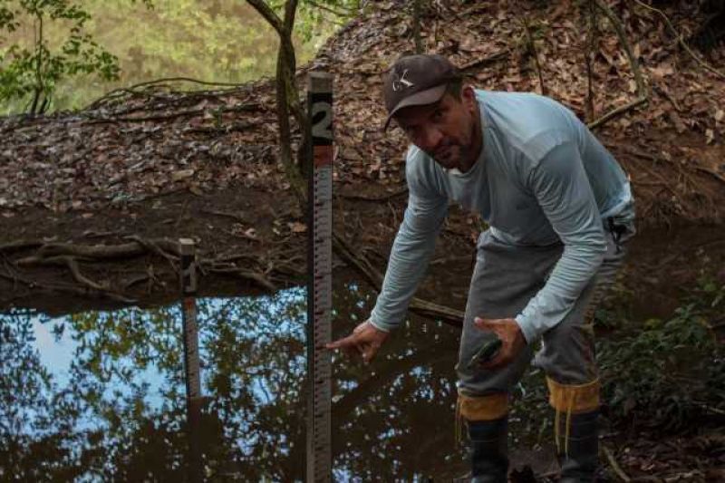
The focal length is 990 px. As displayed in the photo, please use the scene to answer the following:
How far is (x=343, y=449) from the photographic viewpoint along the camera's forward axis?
18.9 ft

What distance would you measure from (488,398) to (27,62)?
9.57 m

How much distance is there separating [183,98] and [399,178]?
287cm

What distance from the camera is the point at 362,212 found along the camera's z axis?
31.3ft

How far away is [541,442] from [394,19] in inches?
330

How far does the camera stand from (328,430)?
4.27 metres

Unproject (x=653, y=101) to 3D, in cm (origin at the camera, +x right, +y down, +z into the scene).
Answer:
(319, -153, 1086)

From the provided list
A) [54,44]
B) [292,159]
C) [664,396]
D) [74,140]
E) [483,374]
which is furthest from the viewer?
[54,44]

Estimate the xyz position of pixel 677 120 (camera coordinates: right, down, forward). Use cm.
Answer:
(337, -130, 1062)

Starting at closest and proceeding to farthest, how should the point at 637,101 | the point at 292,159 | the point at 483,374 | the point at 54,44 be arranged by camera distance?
the point at 483,374
the point at 292,159
the point at 637,101
the point at 54,44

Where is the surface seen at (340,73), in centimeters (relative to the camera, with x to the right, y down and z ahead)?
(-26, -198, 1170)

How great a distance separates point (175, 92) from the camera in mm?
11789

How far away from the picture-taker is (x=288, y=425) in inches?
239

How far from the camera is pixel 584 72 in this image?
446 inches

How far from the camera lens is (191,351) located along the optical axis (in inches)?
236

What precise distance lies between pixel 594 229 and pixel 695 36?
9.23 metres

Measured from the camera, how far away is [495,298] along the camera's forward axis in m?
3.73

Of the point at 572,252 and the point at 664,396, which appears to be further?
the point at 664,396

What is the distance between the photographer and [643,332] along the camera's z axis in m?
5.74

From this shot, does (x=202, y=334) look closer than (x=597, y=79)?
Yes

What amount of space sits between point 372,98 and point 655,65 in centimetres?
327

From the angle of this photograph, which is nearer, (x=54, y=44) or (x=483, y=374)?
(x=483, y=374)

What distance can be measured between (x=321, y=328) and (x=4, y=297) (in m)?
5.03
